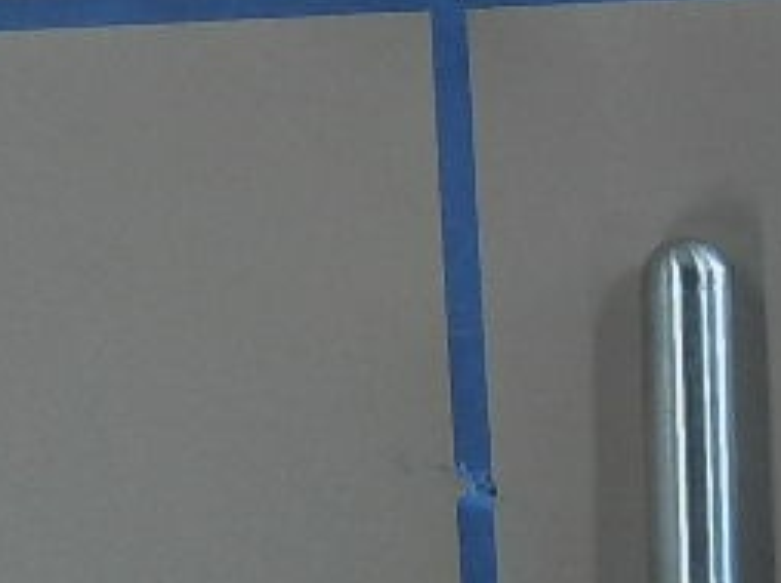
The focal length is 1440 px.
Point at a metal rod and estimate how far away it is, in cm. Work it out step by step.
Location: (693, 427)
Endpoints: (656, 576), (736, 574)
Apparent size = √((736 − 656)² + (576 − 574)²) = 80 px
Actual size ≈ 2.1 cm
Depth = focal length × actual size / apparent size = 1440 × 2.1 / 80 = 37.8 cm
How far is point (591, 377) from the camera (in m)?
0.393
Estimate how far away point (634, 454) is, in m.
0.393
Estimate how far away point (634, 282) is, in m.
0.393
